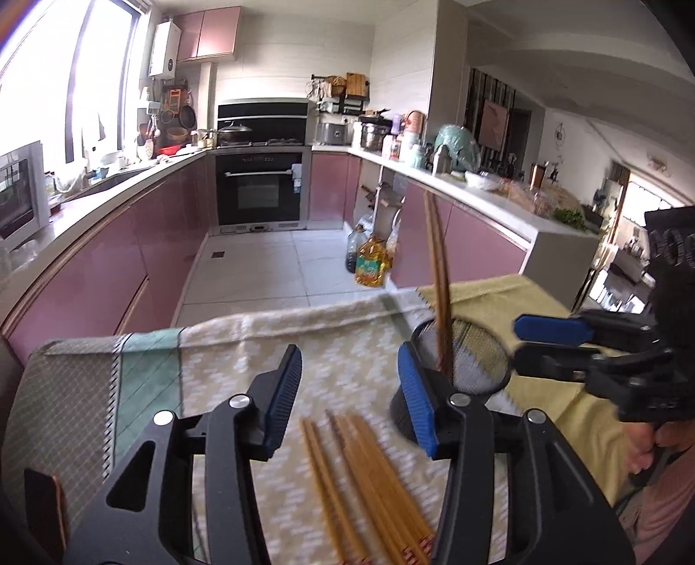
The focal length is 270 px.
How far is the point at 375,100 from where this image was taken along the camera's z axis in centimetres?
220.2

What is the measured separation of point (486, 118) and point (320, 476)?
13.143 ft

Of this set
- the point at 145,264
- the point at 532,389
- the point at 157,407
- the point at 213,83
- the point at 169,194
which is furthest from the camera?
the point at 213,83

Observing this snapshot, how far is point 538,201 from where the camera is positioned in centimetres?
77.3

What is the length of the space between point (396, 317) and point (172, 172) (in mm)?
1448

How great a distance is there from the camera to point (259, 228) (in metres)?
2.295

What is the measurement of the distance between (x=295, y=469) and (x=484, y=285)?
0.438 meters

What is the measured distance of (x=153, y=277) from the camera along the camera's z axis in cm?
93.7

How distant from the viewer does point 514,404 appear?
0.247m

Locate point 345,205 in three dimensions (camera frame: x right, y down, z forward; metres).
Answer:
(-0.032, -0.704, 2.424)

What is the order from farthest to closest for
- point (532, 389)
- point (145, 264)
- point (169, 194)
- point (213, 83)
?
point (213, 83) → point (169, 194) → point (145, 264) → point (532, 389)

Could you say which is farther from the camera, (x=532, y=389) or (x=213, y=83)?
(x=213, y=83)

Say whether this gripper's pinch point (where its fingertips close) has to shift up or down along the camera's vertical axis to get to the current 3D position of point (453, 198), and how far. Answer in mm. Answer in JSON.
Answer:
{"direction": "up", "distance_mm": 367}

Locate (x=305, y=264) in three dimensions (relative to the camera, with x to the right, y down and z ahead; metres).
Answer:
(-0.319, -0.125, 1.930)

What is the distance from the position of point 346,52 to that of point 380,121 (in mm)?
1211

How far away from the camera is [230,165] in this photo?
1910 mm

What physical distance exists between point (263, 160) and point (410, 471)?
89.58 inches

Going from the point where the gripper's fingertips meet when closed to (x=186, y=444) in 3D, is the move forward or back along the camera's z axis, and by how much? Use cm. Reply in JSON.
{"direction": "back", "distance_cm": 7.1}

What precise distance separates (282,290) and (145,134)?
1664 millimetres

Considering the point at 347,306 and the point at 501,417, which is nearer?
the point at 501,417

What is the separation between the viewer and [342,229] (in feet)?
8.348

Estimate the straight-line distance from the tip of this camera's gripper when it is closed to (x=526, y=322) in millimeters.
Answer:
113

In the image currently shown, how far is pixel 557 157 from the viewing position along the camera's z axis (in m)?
3.233

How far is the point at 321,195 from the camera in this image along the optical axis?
2318 millimetres

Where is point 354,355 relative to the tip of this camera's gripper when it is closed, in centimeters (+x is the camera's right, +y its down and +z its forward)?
(0.6, 5.1, 17.2)

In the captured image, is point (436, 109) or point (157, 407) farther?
point (436, 109)

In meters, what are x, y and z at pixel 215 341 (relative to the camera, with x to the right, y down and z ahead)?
(-0.153, 0.069, 0.274)
